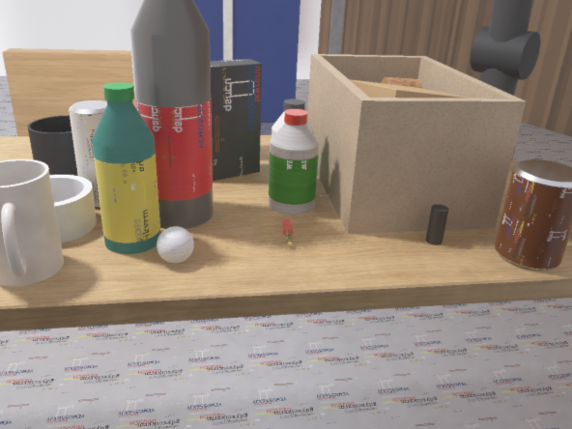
need distance the cylinder at (437, 224) to the ball at (175, 244)
Give it in inches.
Answer: Straight line: 12.1 in.
From the viewpoint of this shot, is the ball at (175, 244) under 9 in away? Reply YES or NO.
Answer: NO
Estimate depth: the cylinder at (437, 224). Give it in inches.
Answer: Somewhere near 23.9 in.
How far is the spot at (308, 246) from where the picture was taken, in inches?
Answer: 23.7 in or so.
Please tell me whether the spot at (75, 93) or the bottle at (175, 93) is farther from the camera.
Answer: That's the spot at (75, 93).
How much more distant than the spot at (147, 191) is the spot at (216, 177), in inches?
Answer: 8.4 in, approximately.
Which one is deeper in the image, the spot at (491, 209) or the spot at (135, 400)?
Answer: The more distant is the spot at (135, 400).
